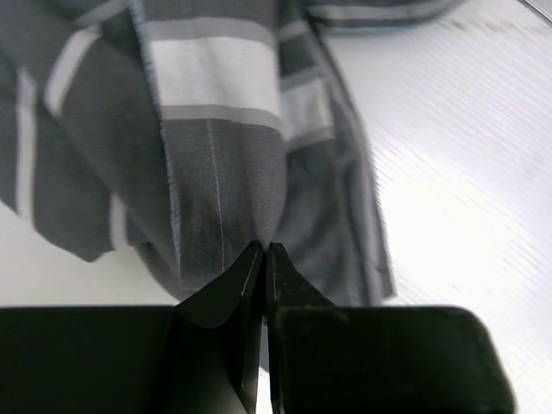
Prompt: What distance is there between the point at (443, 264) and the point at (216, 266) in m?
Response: 0.150 m

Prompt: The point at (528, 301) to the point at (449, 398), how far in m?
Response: 0.240 m

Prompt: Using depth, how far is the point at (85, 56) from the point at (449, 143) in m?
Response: 0.198 m

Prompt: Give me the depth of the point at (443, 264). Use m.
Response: 0.211 m

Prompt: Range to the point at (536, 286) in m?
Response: 0.213 m

